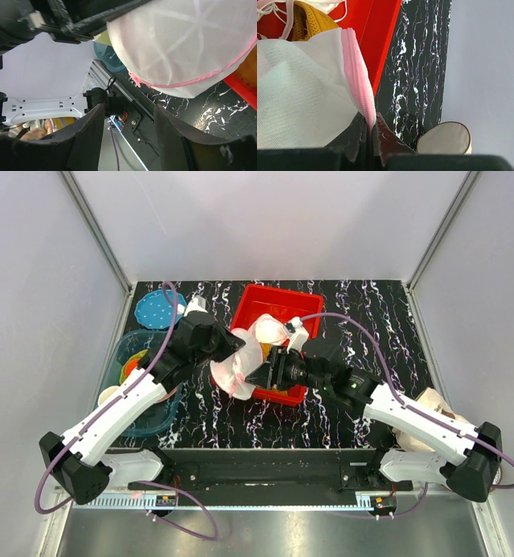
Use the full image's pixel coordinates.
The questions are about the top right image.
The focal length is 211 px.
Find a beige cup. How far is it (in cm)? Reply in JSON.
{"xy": [445, 139], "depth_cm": 62.5}
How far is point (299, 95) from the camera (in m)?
0.18
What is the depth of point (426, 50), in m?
0.67
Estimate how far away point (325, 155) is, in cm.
3.4
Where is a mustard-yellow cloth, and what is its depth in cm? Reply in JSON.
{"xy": [312, 19], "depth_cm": 29.3}
